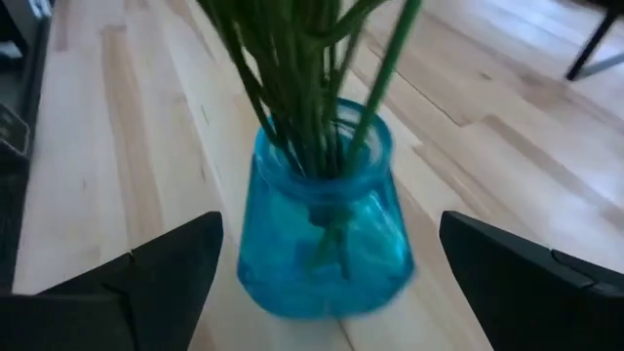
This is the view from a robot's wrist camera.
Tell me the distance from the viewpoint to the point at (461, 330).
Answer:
7.4 inches
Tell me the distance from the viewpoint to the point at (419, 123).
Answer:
11.8 inches
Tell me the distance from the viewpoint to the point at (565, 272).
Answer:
2.5 inches
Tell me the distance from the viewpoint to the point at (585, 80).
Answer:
13.4 inches
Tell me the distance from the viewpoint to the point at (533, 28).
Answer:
16.3 inches
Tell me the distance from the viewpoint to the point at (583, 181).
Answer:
10.0 inches
